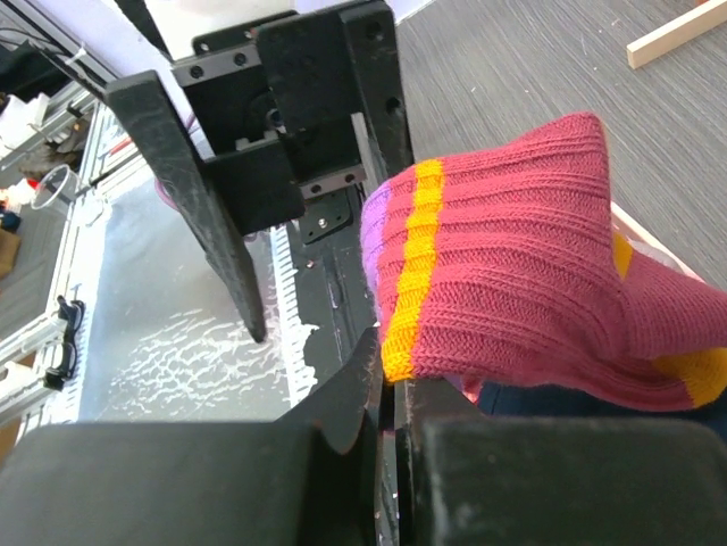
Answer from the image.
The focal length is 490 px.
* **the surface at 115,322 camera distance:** 2.4 ft
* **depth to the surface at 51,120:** 4.1 ft
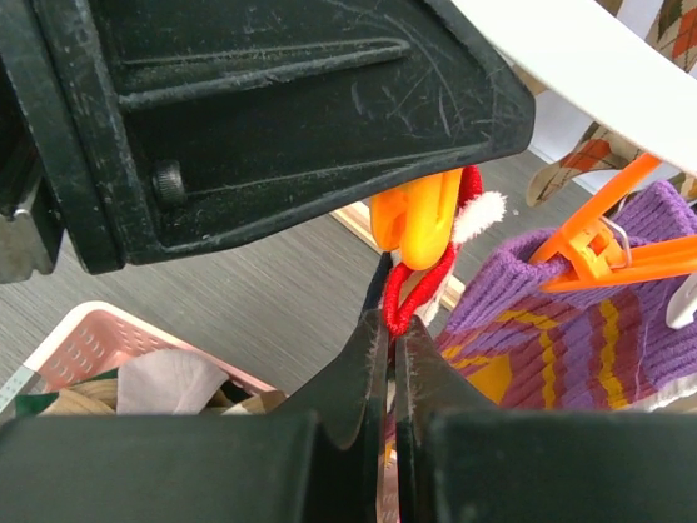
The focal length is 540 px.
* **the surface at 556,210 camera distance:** 2.2 ft
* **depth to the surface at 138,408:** 1.2 ft
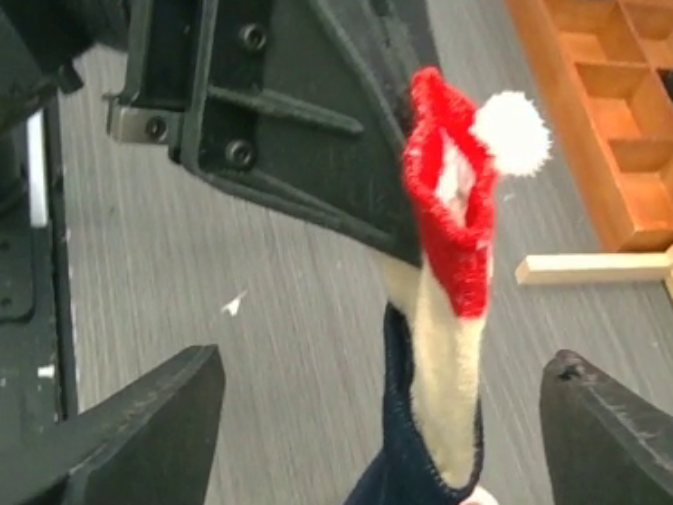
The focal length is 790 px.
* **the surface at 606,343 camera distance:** 1.9 ft
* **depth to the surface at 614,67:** 2.2 ft
